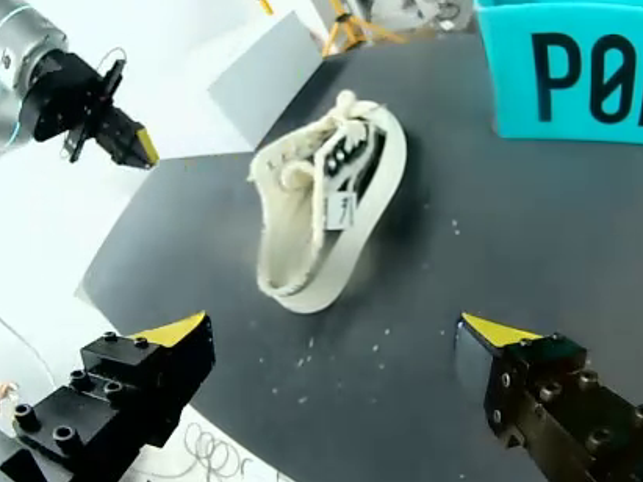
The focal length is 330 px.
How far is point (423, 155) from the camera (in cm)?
37.2
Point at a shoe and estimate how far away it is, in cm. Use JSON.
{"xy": [326, 179], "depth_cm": 28.5}
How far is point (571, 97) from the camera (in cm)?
25.1
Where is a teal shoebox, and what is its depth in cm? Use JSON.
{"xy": [579, 72], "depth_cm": 22.6}
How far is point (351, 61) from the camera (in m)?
0.620
